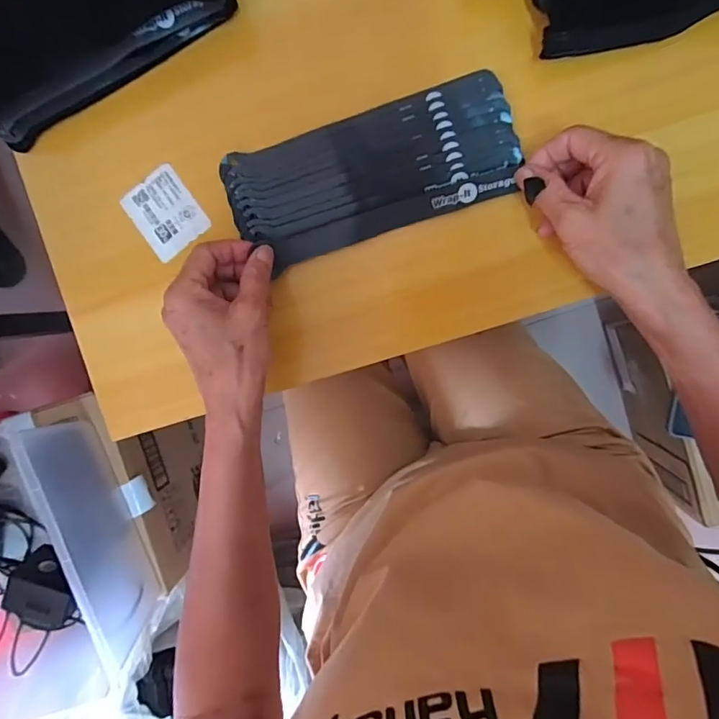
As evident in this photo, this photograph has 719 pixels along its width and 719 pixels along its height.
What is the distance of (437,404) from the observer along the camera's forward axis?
0.486m

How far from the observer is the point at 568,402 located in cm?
44.8

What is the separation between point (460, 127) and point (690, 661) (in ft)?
1.007

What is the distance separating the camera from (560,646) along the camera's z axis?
21.4 cm

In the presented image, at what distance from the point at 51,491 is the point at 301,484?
12.77 inches

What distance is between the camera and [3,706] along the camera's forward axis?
0.676m

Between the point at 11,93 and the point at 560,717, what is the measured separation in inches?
18.49

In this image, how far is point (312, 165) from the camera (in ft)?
1.159

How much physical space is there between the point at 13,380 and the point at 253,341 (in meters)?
1.004

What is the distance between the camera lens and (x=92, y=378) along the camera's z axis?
0.392m

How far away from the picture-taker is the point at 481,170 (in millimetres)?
334

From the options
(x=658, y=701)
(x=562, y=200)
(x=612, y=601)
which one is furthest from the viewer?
(x=562, y=200)

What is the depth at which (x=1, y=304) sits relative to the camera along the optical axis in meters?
0.994

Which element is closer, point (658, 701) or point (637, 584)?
point (658, 701)

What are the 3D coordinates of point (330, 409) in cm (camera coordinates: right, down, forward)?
(-2.9, 4.7, 48.6)

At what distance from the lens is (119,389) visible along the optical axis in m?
0.402

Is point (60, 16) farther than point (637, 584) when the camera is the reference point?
Yes

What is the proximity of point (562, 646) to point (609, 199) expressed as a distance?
222mm

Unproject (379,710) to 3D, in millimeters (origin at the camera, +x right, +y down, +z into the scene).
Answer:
(8, 141, 211)

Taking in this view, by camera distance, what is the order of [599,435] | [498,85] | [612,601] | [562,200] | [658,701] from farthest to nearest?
[599,435], [498,85], [562,200], [612,601], [658,701]

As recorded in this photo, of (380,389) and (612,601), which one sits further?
(380,389)

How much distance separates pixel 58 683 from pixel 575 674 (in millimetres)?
792

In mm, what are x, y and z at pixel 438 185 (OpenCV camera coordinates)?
(54, -121, 338)
